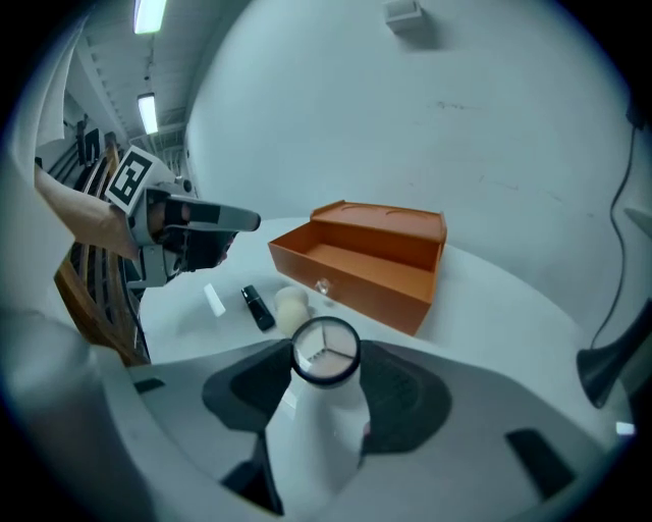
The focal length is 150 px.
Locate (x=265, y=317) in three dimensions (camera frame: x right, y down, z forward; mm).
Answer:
(-74, 66, 170)

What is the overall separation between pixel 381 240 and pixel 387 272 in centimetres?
5.4

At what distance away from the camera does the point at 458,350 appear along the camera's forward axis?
12.4cm

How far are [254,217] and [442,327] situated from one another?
263 mm

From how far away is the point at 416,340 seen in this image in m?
0.146

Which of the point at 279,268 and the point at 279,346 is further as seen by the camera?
the point at 279,268

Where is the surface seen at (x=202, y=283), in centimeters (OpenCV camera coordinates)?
(-25.2, 4.3, 25.8)

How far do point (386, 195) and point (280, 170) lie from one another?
0.480 meters

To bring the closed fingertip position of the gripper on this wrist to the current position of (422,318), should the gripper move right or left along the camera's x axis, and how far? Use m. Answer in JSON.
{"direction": "right", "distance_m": 0.096}

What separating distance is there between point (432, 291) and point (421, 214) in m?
0.226

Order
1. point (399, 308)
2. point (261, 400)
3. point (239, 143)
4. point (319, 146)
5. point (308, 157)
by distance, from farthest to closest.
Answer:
point (239, 143)
point (308, 157)
point (319, 146)
point (399, 308)
point (261, 400)

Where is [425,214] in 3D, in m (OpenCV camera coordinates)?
(0.205, -0.100, 0.283)

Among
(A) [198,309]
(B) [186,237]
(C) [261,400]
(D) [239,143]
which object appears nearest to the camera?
(C) [261,400]

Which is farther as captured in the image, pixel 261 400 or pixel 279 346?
pixel 279 346

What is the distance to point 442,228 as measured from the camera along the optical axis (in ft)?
0.659

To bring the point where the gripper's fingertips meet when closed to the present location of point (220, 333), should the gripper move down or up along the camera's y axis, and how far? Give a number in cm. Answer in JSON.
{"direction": "down", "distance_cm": 4.0}

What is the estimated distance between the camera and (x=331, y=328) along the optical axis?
0.339ft

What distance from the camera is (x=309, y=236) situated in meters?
0.311

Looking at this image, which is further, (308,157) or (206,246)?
(308,157)

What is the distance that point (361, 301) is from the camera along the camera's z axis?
0.169 m

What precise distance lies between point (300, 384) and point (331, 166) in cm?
53.2

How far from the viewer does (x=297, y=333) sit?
9.9 centimetres

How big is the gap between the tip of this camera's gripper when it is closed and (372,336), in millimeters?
81

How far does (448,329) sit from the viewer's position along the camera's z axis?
0.484 ft

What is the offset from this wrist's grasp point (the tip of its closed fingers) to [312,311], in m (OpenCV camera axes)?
(-0.013, 0.011, 0.087)

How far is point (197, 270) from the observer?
11.88 inches

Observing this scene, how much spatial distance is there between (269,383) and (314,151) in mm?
589
